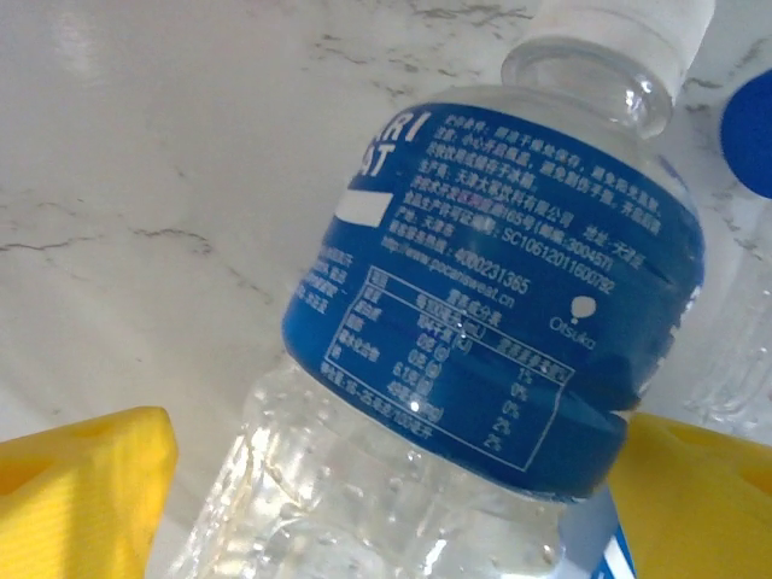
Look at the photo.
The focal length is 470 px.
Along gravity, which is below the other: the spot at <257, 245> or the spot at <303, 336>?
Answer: The spot at <257, 245> is lower.
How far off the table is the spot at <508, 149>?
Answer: It's 5.5cm up.
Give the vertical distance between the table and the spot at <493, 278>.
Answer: Its height is 5.9cm.
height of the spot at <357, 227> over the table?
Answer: Its height is 4.7cm.
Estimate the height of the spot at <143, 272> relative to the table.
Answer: Its height is 0.0cm.
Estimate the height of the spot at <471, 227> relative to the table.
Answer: Its height is 5.7cm.
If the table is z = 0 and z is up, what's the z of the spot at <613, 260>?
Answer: It's 6.0cm up.
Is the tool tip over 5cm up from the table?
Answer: No
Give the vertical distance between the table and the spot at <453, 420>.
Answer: It's 6.0cm up.
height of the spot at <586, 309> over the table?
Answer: It's 6.0cm up.
